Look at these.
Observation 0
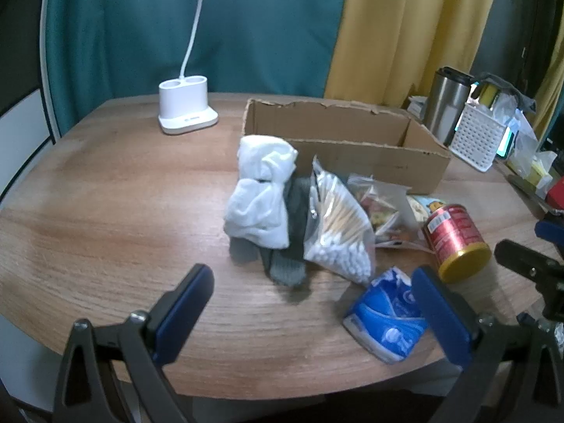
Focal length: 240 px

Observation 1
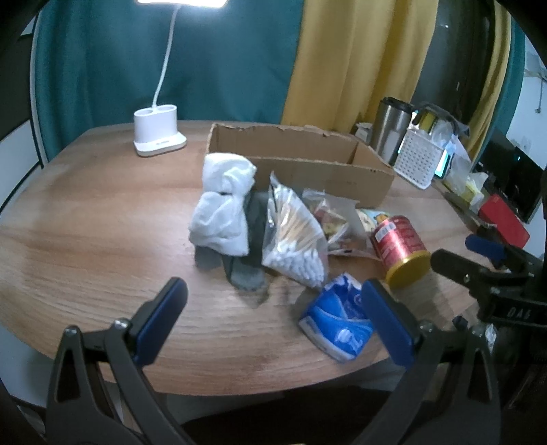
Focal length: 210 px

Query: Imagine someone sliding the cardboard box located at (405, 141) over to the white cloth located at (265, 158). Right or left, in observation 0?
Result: Left.
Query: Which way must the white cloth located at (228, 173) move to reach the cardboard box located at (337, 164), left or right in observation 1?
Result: Right.
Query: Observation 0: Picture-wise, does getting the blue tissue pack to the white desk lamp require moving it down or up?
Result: Up.
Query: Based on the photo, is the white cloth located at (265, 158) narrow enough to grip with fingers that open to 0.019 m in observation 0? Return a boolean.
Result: False
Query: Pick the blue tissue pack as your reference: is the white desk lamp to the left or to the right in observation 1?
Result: Left.
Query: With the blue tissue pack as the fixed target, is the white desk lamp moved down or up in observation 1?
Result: Down.
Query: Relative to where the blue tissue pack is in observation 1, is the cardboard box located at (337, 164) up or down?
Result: Up.
